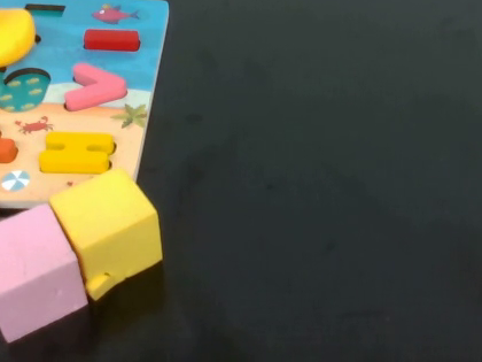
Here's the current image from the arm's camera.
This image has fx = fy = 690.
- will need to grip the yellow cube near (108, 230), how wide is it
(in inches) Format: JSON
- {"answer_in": 1.4}
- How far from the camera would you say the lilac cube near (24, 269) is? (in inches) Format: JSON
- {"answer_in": 10.4}
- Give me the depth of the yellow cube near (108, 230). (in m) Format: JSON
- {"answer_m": 0.279}
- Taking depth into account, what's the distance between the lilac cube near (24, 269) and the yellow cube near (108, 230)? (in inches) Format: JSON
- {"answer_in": 1.3}
